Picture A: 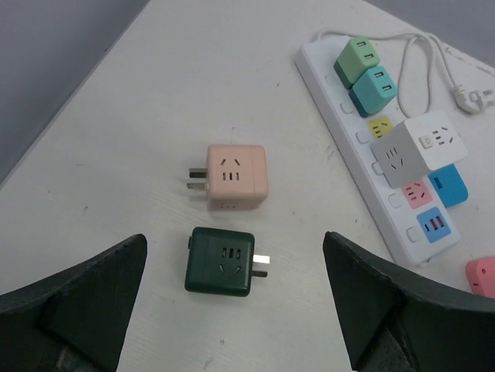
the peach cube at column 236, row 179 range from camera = 0.28 m
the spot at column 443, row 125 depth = 0.31 m
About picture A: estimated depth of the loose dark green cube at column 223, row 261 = 0.26 m
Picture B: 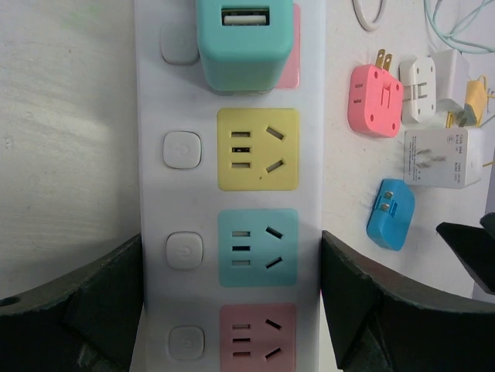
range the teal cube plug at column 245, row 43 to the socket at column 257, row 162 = 0.05 m
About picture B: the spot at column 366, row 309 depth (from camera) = 0.09 m
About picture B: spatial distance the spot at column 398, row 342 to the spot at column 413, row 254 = 0.34 m
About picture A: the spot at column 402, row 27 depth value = 0.47 m
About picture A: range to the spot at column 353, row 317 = 0.11 m
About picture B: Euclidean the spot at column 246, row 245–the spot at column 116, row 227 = 0.06 m
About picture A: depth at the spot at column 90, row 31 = 0.37 m
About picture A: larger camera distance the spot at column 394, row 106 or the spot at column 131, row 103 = the spot at column 394, row 106
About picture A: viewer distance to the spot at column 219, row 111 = 0.37 m
